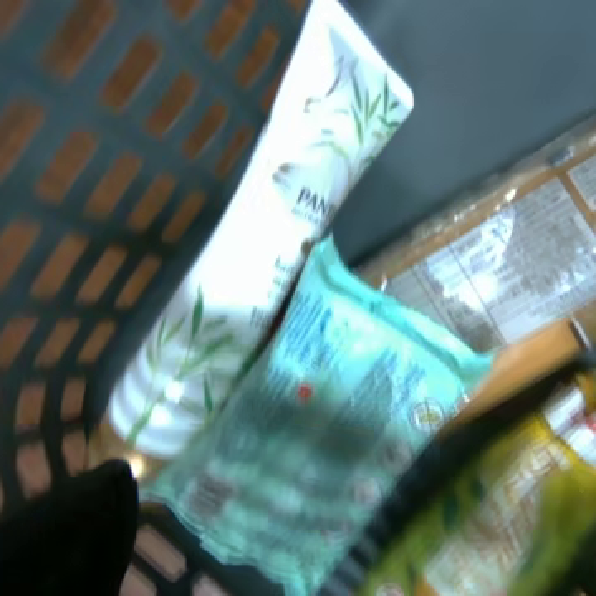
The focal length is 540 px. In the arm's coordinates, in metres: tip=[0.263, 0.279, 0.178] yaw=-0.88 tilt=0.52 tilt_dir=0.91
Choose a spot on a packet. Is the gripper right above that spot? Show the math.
Packet: at (361, 378)
Going straight down, the gripper lands at: (409, 405)
Gap right in the picture ~ -0.017 m
Gap up in the picture ~ 0.010 m
Picture right, in the arm's axes = (cos(yaw), sin(yaw)) = (cos(-0.88), sin(-0.88)) = (0.637, -0.771)
Picture up, in the arm's axes = (-sin(yaw), cos(yaw)) = (0.771, 0.637)
Move = gap right * picture right + gap up * picture up = -0.017 * (0.637, -0.771) + 0.010 * (0.771, 0.637) = (-0.003, 0.019) m
New position = tip + move = (0.263, 0.279) + (-0.003, 0.019) = (0.260, 0.298) m
Length of the move = sqrt((-0.003)**2 + 0.019**2) = 0.019 m
Lined up (within 0.02 m)? 0.019 < 0.02, so yes
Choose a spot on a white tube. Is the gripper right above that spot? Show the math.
White tube: at (343, 101)
Going straight down, the gripper lands at: (409, 405)
Gap right in the picture ~ -0.025 m
Gap up in the picture ~ 0.113 m
Picture right, in the arm's axes = (cos(yaw), sin(yaw)) = (cos(-0.88), sin(-0.88)) = (0.637, -0.771)
Picture up, in the arm's axes = (-sin(yaw), cos(yaw)) = (0.771, 0.637)
Move = gap right * picture right + gap up * picture up = -0.025 * (0.637, -0.771) + 0.113 * (0.771, 0.637) = (0.071, 0.091) m
New position = tip + move = (0.263, 0.279) + (0.071, 0.091) = (0.334, 0.370) m
Length of the move = sqrt(0.071**2 + 0.091**2) = 0.115 m
Lined up (within 0.02 m)? 0.115 >= 0.02, so no
